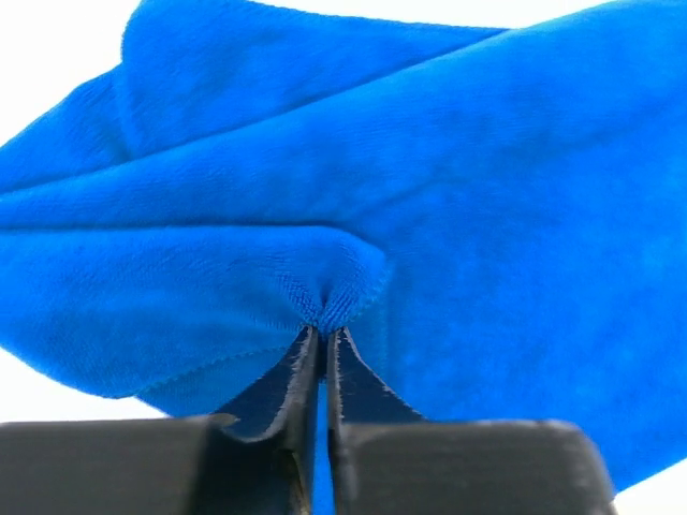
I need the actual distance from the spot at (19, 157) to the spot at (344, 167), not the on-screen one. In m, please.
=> 0.107 m.
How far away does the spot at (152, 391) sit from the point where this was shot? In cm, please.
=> 15.7 cm.
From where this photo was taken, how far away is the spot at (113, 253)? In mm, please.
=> 134 mm.
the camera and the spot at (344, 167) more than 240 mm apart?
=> No.
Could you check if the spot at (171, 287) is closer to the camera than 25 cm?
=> Yes.
